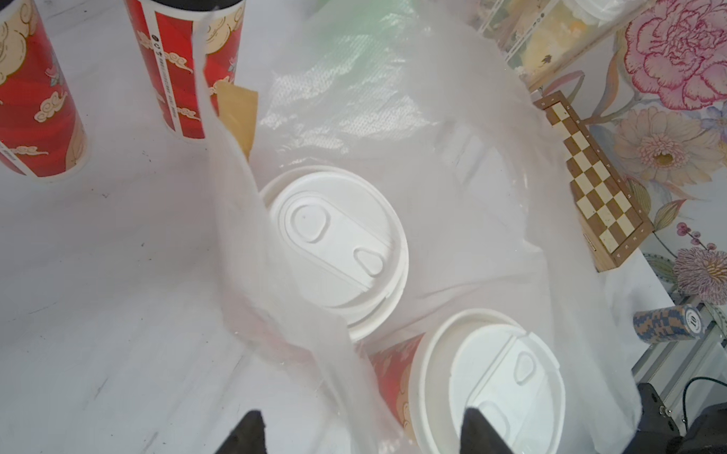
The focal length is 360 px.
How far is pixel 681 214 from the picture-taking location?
546 mm

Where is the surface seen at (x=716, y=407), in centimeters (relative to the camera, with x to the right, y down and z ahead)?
(32.9, 15.8, 32.9)

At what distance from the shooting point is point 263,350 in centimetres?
31.3

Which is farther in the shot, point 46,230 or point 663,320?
point 663,320

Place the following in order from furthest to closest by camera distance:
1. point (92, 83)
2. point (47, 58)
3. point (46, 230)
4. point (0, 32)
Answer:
point (92, 83), point (46, 230), point (47, 58), point (0, 32)

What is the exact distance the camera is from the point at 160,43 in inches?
9.42

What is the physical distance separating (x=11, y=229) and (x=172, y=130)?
14.2 cm

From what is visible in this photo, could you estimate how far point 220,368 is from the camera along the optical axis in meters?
0.297

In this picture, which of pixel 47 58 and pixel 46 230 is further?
pixel 46 230

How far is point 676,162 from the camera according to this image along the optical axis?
1.735ft

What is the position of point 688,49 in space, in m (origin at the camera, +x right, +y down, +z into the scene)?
(0.441, -0.225, 0.481)

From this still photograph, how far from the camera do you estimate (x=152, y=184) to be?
0.326m

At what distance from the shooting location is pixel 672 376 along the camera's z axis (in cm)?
47.9

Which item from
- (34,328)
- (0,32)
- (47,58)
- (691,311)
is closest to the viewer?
(0,32)

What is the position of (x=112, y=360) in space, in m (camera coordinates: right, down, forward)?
(-0.192, 0.096, 0.273)

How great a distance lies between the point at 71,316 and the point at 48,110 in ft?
0.465

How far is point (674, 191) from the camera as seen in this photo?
1.783 ft

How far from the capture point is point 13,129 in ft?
0.763

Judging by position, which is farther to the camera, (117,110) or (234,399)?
(117,110)

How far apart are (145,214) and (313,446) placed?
0.786 ft

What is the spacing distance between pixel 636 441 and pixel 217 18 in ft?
1.680

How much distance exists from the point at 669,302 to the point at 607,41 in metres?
0.386

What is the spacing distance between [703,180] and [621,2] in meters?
0.295
